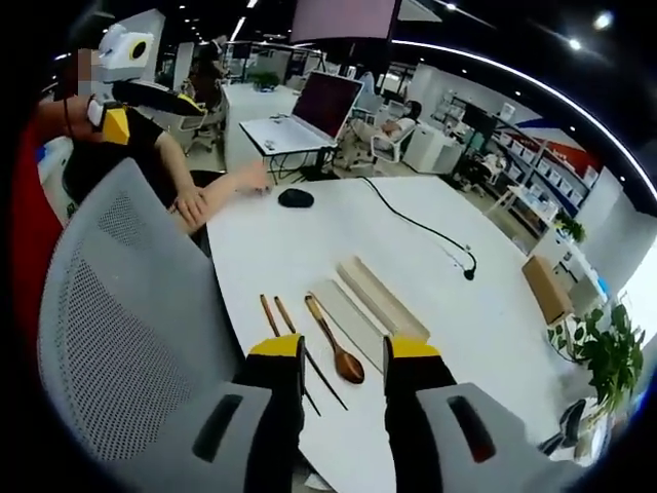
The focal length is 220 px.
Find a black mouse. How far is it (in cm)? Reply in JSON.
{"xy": [298, 199], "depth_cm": 57.9}
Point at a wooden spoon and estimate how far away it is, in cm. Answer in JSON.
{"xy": [350, 369], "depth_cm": 30.3}
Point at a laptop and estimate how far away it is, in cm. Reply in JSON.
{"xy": [315, 122], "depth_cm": 74.0}
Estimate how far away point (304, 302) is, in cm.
38.6
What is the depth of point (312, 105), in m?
0.746
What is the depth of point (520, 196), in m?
2.161
